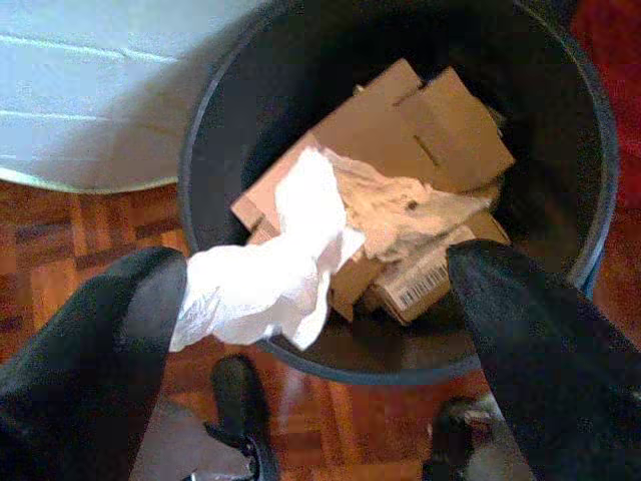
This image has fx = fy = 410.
the black bin at (591, 200) depth from viewpoint (cm)	24.2
nearest to cam (point (265, 381)|point (353, 80))	point (353, 80)
the cardboard scraps at (420, 121) observed depth (cm)	32.9
3D dist the cardboard scraps at (420, 121) to point (265, 381) (cm)	42.1
nearer to lens (point (603, 143) / point (402, 36))	point (603, 143)
point (78, 403) depth estimate (cm)	5.7
